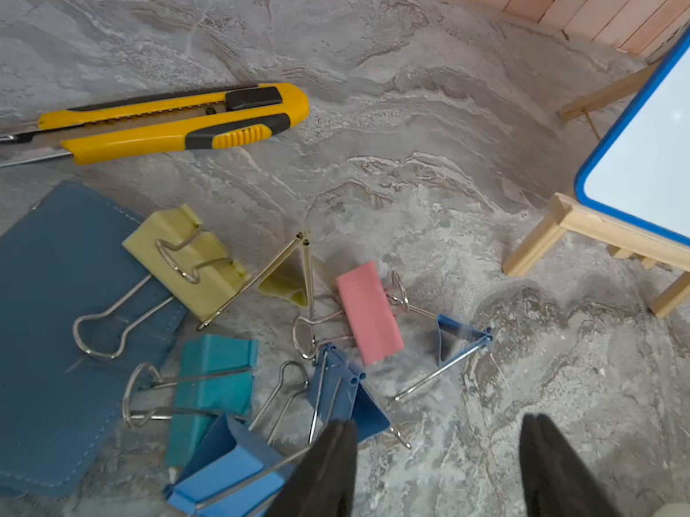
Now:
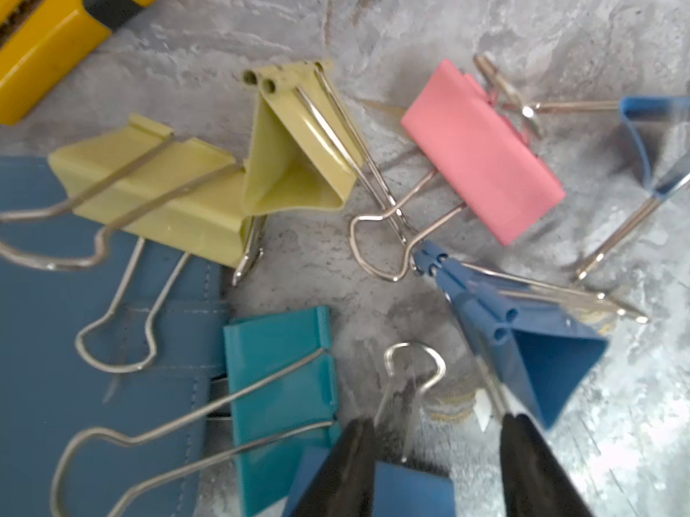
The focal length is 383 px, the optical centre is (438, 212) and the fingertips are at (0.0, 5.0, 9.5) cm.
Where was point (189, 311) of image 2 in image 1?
[154, 334]
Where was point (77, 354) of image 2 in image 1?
[70, 331]
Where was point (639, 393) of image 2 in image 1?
[405, 490]
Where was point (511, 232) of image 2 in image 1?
[370, 360]
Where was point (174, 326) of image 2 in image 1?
[138, 340]
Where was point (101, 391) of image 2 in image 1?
[66, 364]
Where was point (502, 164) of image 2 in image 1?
[380, 324]
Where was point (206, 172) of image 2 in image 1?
[217, 257]
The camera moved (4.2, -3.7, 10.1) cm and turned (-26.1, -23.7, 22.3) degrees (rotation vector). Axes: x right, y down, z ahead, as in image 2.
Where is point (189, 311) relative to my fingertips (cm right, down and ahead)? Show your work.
Match in image 1: (154, 334)
Lens distortion: small
With the camera's turn undone = (154, 334) rotated by (26.1, 23.7, -22.3) degrees = (380, 202)
Disparity in x = 380 − 189 = 191 px
Pixels from centre = 380 − 438 = -58 px
Depth = (focal length × move right − pixels from centre × move ahead) ÷ disparity = (383 × 4.2 − (-58) × 10.1) ÷ 191 = (1608.6 − (-585.8)) ÷ 191 = 2194.4 ÷ 191 = 11.5 cm
Right of the camera ≈ -7.5 cm
Down from the camera ≈ 2.8 cm
Offset = (right, down, depth) − fingertips = (-7.5, 2.8, 11.5) − (0.0, 5.0, 9.5) = (-7.5, -2.2, 2.0) cm
Would the fingertips close on that exact spot? no
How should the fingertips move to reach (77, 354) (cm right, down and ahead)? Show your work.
Match in image 1: (70, 331)
Lens distortion: small
With the camera's turn undone = (70, 331) rotated by (26.1, 23.7, -22.3) degrees = (331, 217)
Disparity in x = 331 − 77 = 254 px
Pixels from centre = 331 − 438 = -107 px
Depth = (focal length × move right − pixels from centre × move ahead) ÷ disparity = (383 × 4.2 − (-107) × 10.1) ÷ 254 = (1608.6 − (-1080.7)) ÷ 254 = 2689.3 ÷ 254 = 10.6 cm
Right of the camera ≈ -10.0 cm
Down from the camera ≈ 3.7 cm
Offset = (right, down, depth) − fingertips = (-10.0, 3.7, 10.6) − (0.0, 5.0, 9.5) = (-10.0, -1.3, 1.1) cm
Would the fingertips close on that exact spot? no
